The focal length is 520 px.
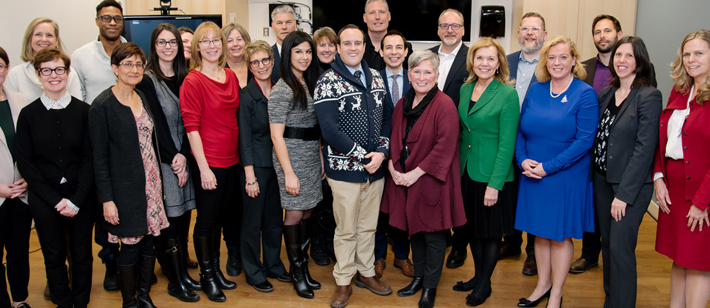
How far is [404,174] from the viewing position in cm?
291

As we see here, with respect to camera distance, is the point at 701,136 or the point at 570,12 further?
the point at 570,12

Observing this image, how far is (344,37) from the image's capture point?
9.28 feet

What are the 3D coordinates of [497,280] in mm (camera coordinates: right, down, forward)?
(941, 837, 3422)

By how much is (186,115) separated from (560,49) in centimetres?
203

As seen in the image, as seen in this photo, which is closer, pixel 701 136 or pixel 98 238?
pixel 701 136

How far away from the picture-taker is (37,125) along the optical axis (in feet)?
8.14

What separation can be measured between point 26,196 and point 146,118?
776mm

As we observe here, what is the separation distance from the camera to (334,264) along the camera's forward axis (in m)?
3.69

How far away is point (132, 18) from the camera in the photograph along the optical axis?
18.2 ft

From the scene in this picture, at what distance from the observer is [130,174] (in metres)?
2.59

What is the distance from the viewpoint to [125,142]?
101 inches

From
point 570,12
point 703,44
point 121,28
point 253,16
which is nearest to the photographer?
point 703,44

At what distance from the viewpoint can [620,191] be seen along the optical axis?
2.56 m

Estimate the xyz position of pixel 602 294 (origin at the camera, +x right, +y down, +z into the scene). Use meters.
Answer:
(1.55, 0.88, 3.24)

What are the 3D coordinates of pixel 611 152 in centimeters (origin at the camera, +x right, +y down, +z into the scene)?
(128, -1, 259)

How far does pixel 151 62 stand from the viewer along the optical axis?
296cm

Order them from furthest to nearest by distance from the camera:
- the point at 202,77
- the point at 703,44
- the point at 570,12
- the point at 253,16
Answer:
the point at 253,16, the point at 570,12, the point at 202,77, the point at 703,44

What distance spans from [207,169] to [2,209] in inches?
41.4

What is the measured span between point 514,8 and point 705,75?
386 cm

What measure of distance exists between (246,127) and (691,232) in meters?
2.37

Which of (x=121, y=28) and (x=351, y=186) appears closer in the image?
(x=351, y=186)

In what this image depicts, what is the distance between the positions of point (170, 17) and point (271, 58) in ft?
9.89
